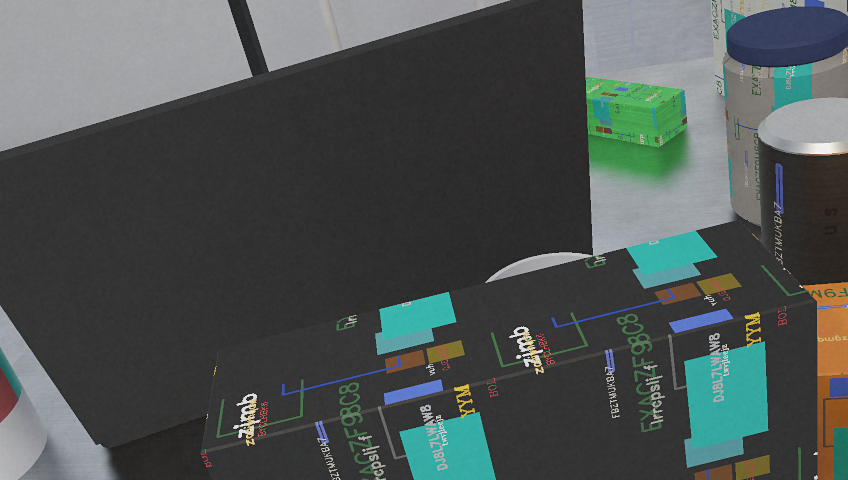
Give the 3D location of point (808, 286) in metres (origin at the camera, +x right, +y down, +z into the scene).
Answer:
(0.188, 0.023, 0.429)

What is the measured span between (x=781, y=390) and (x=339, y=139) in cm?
26.1

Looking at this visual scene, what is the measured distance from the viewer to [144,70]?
12.489 ft

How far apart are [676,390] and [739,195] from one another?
35.4cm

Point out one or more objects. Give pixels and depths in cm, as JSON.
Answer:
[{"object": "laptop", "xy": [292, 205], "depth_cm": 48.8}]

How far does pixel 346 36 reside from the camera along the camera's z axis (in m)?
3.821

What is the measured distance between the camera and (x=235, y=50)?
12.479ft

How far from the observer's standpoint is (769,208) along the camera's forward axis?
1.600ft

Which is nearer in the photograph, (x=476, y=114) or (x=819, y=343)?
(x=819, y=343)

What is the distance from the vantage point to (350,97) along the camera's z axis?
0.457 metres

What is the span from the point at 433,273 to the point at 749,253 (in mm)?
260

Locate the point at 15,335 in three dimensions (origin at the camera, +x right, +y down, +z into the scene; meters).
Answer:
(-1.118, 0.261, 2.400)

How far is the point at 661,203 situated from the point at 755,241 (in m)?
0.358

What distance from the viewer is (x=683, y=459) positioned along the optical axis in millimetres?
313

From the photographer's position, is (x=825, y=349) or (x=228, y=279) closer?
(x=825, y=349)

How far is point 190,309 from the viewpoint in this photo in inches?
20.10

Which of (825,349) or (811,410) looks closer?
(811,410)

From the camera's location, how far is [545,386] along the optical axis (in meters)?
0.291
